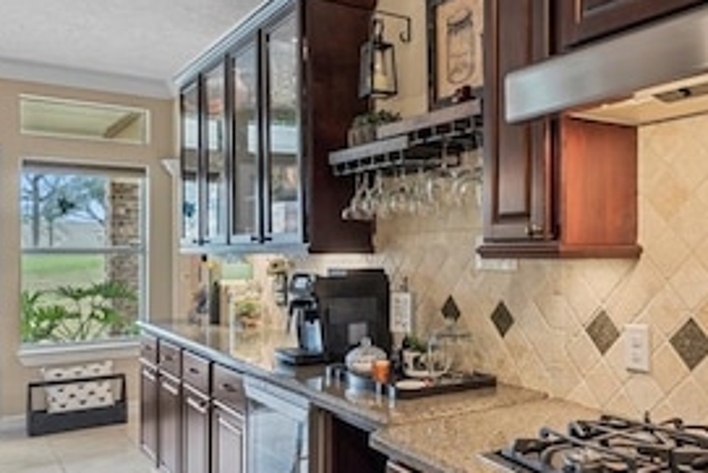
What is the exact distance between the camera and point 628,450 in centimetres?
151

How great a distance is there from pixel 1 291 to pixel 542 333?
4935mm

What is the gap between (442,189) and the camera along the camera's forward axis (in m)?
2.64

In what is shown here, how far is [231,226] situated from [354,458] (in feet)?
6.64

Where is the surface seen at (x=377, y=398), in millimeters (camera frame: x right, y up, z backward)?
(91, -522, -2261)

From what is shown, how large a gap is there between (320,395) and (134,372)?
14.7ft

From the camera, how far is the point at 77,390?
232 inches

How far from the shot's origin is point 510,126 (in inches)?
77.0

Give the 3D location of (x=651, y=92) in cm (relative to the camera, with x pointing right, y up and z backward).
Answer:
(66, 32, -148)

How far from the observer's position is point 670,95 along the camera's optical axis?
151 cm

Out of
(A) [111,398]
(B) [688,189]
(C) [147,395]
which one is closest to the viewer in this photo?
(B) [688,189]

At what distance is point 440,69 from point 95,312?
4427 millimetres

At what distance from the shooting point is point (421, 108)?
118 inches

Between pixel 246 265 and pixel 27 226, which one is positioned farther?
pixel 27 226

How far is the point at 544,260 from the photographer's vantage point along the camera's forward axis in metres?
2.07

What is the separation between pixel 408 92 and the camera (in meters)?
3.13

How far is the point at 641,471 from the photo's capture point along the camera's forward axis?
4.50ft

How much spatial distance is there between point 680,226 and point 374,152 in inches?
48.4

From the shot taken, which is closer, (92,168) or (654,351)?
(654,351)

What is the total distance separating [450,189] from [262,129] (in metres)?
1.40

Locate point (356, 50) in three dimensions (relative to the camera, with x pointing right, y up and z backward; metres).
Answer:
(0.04, 0.84, -3.31)

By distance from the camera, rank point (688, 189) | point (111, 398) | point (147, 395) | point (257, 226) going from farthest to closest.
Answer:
point (111, 398)
point (147, 395)
point (257, 226)
point (688, 189)

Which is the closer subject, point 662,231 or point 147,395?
point 662,231
